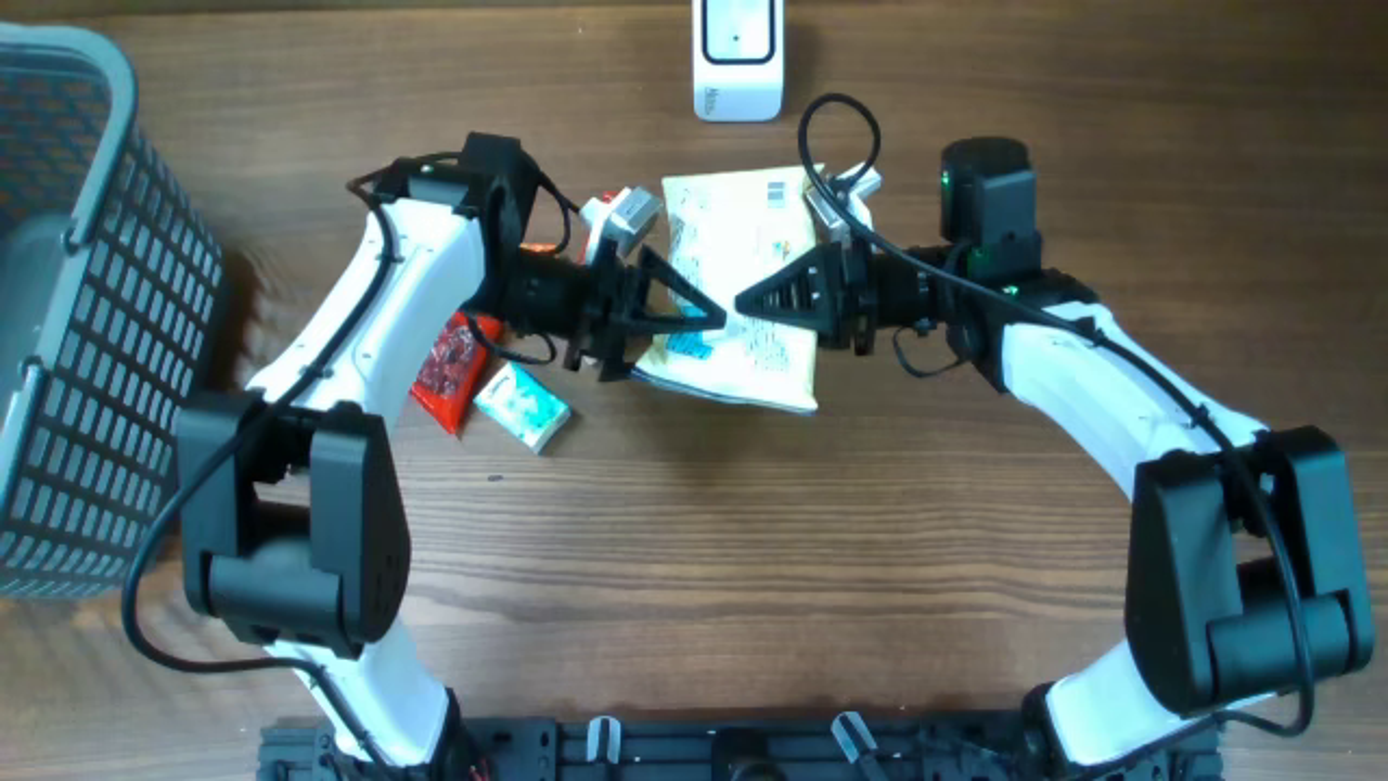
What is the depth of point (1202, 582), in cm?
44.9
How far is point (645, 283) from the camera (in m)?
0.686
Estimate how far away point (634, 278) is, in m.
0.674
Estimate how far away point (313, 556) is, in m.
0.467
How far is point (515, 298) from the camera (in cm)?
68.4
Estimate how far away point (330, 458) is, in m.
0.451
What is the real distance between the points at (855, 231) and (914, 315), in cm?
7.6
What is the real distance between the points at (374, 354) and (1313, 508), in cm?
45.3
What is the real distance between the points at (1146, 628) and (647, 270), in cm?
37.8
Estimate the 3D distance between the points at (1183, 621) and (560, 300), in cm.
42.9
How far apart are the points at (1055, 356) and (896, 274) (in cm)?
15.9
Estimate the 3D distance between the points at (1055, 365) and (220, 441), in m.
0.451
